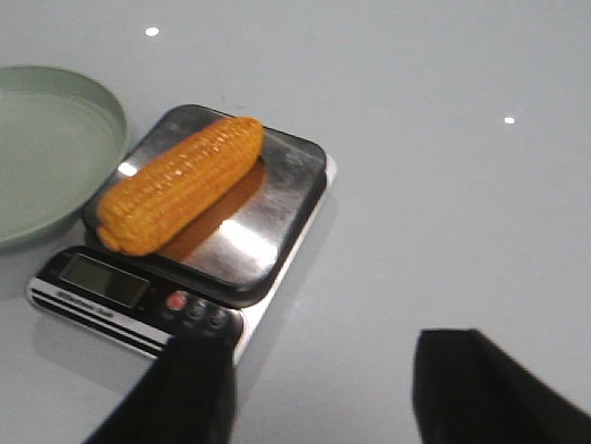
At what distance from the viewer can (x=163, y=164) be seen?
1.170ft

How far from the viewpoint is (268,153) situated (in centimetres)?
41.9

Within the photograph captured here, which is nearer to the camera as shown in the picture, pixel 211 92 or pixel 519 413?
pixel 519 413

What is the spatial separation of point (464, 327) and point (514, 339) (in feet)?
0.106

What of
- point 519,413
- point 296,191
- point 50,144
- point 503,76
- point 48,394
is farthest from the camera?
point 503,76

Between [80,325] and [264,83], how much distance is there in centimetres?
29.0

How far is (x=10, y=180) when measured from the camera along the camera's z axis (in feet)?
1.445

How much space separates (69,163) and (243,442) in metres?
0.263

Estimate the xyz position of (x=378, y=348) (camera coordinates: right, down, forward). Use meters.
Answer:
(0.054, 0.082, 0.361)

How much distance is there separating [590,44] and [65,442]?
605 mm

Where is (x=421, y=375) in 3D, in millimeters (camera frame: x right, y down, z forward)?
(26, 31, 114)

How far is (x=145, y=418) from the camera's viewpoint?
94mm

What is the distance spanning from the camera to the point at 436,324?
37.4cm

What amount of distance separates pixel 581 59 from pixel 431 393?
572 mm

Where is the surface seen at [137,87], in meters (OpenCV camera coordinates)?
(-0.147, -0.125, 0.526)

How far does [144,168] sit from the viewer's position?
35.6 centimetres

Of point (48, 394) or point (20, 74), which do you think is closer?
point (48, 394)

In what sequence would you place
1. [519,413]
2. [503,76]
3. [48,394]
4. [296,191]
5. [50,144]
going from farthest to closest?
[503,76] > [50,144] > [296,191] > [48,394] > [519,413]

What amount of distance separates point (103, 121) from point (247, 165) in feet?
0.539

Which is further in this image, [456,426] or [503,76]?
[503,76]

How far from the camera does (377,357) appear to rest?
35.7 cm

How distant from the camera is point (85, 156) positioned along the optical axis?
0.458 metres

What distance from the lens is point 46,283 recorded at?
1.189 ft
